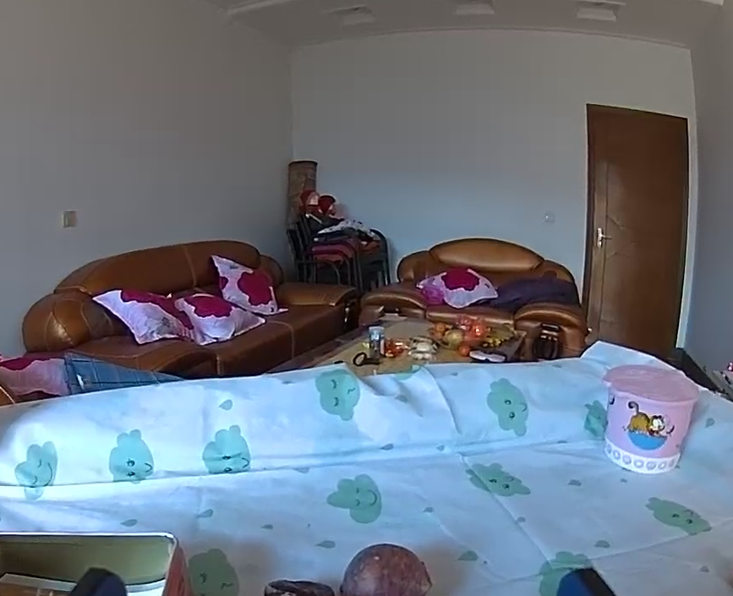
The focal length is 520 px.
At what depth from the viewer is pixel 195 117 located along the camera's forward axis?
3474 mm

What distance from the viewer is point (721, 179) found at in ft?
10.24

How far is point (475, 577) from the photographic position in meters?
0.29

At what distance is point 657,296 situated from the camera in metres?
3.90

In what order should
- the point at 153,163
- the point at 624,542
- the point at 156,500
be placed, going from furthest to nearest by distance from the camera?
the point at 153,163 → the point at 156,500 → the point at 624,542

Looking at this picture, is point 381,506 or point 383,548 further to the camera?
point 381,506

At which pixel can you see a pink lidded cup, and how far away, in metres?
(649,429), 0.429 metres

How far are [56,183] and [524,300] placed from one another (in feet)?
9.84

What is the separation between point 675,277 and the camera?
3.84 meters

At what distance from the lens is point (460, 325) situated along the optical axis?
2.29 m

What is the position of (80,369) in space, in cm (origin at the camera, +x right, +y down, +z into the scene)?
(-81.5, 16.7, 131.3)

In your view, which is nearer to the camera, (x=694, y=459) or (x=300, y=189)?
(x=694, y=459)

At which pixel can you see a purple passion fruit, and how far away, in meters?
[385,582], 0.242 meters

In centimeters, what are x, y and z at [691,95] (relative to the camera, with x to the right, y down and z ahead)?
(272.6, -192.1, 356.6)

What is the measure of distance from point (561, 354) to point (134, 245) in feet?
8.89

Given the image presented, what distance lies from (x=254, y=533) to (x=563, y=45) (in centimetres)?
465.8

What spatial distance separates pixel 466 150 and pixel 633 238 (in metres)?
1.57

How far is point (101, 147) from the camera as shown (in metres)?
2.69

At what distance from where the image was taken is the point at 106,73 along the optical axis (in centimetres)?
267.2
